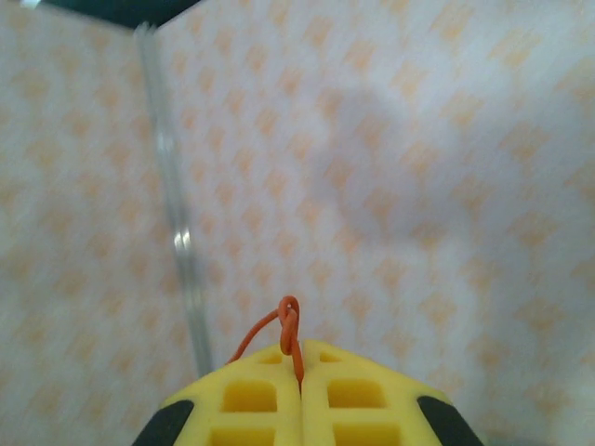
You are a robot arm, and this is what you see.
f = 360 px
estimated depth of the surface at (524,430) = 21.4in
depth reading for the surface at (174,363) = 33.5in
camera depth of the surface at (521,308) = 20.6in
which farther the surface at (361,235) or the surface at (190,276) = The surface at (190,276)
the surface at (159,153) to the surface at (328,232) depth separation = 6.9in
